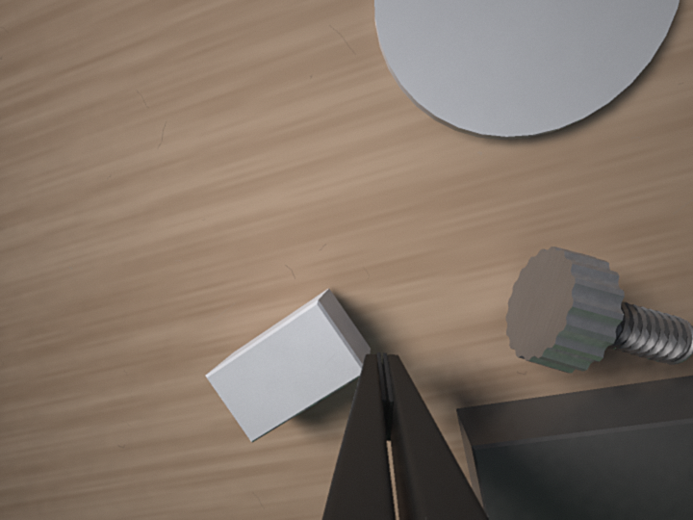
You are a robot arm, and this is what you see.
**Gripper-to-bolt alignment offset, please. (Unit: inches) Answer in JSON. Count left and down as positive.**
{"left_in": -2.1, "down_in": -1.1}

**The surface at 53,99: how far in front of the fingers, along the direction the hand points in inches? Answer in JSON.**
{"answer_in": 2.6}

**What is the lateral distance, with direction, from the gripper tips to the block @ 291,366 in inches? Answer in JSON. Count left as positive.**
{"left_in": 1.2}

